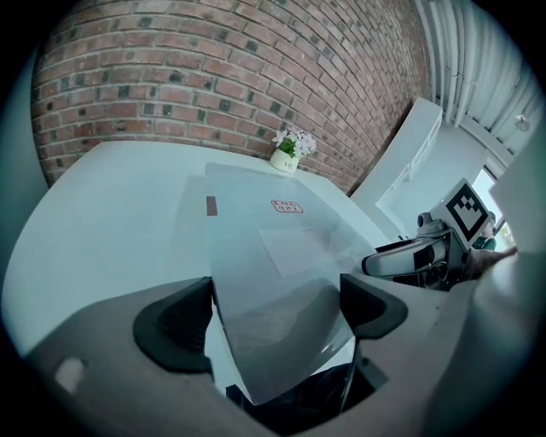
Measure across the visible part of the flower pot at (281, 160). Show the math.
Real span ≈ 12.1 cm
Edges: (272, 155), (296, 168)
Span in the image = √((296 − 272)² + (168 − 155)²) = 27 px
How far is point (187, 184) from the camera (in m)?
0.250
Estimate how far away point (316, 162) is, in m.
0.756
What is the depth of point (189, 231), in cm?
18.2
